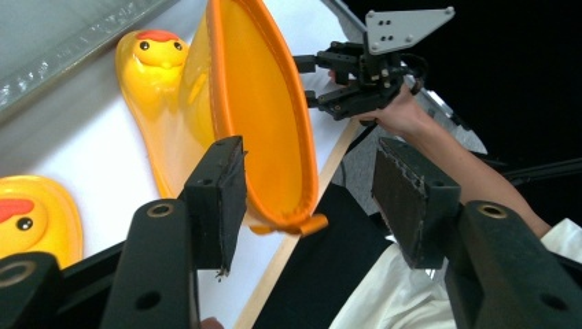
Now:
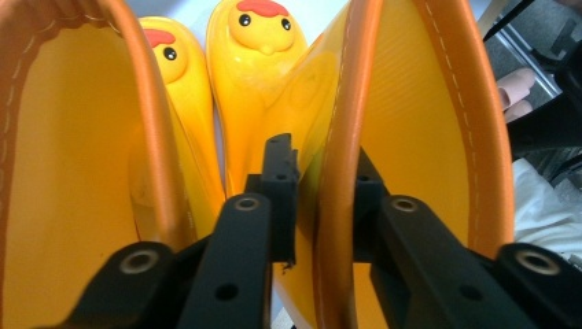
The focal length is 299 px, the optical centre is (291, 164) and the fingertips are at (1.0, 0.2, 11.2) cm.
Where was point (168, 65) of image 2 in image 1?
[20, 238]
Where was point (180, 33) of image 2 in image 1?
[44, 191]
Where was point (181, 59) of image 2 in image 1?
[39, 226]
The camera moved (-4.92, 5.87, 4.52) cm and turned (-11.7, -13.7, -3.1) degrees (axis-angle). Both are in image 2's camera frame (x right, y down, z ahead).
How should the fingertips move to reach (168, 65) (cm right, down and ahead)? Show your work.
In image 1: (20, 238)
Lens distortion: small
Corrected for the turn = (20, 238) rotated by (11.7, 13.7, 3.1) degrees = (131, 158)
Shift in y = 158 - 65 = 93 px
Pixels from centre = 158 - 164 = -6 px
Depth = (focal length · move down - pixels from centre · move ahead) / shift = (299 · 5.87 - (-6) · 4.52) / 93 = (1755.13 - (-27.12)) / 93 = 1782.25 / 93 = 19.2 cm
Right of the camera ≈ -8.0 cm
Down from the camera ≈ -6.5 cm
From the fingertips = (right, down, depth) - fingertips = (-8.0, -6.5, 19.2) - (1.0, 0.2, 11.2) = (-9.0, -6.7, 8.0) cm
Between the fingers? no
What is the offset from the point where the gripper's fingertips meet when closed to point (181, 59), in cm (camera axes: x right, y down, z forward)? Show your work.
In image 1: (39, 226)
Lens distortion: small
Corrected for the turn = (39, 226) rotated by (11.7, 13.7, 3.1) degrees = (144, 150)
Shift in y = 150 - 59 = 91 px
Pixels from centre = 150 - 164 = -14 px
Depth = (focal length · move down - pixels from centre · move ahead) / shift = (299 · 5.87 - (-14) · 4.52) / 91 = (1755.13 - (-63.28)) / 91 = 1818.41 / 91 = 20.0 cm
Right of the camera = (x - centre x) · depth / focal length = (181 - 291) · 20.0 / 299 = -7.4 cm
Down from the camera = (y - centre y) · depth / focal length = (59 - 164) · 20.0 / 299 = -7.0 cm
From the fingertips = (right, down, depth) - fingertips = (-7.4, -7.0, 20.0) - (1.0, 0.2, 11.2) = (-8.4, -7.2, 8.8) cm
Between the fingers? no
